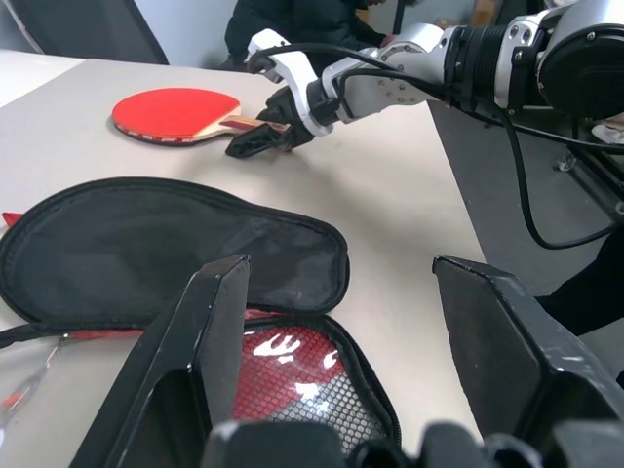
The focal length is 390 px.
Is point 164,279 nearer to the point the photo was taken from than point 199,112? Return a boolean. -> True
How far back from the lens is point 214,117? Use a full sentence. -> The distance from the camera to point 214,117 is 49.4 cm.
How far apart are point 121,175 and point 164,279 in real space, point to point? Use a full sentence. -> The actual distance between point 121,175 and point 164,279 is close to 18.4 cm.
